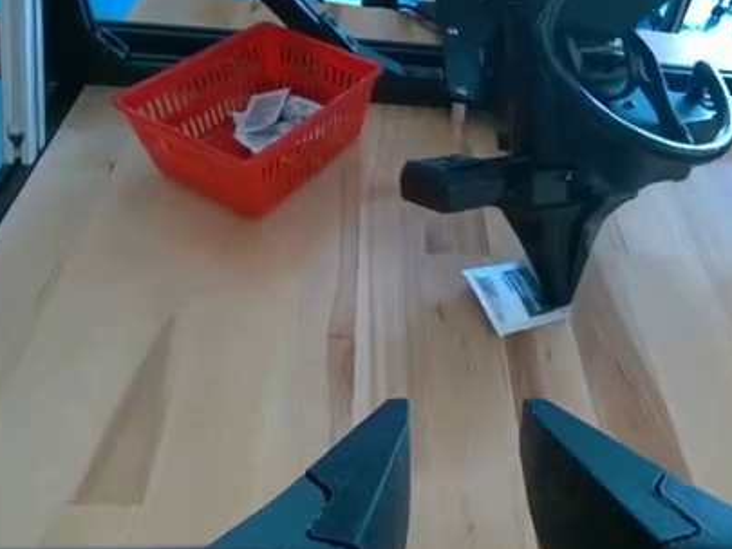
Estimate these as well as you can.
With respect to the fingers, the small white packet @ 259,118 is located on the left.
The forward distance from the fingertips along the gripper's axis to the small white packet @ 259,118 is 369 millimeters.
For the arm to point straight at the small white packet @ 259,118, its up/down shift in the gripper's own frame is 45 millimeters up.
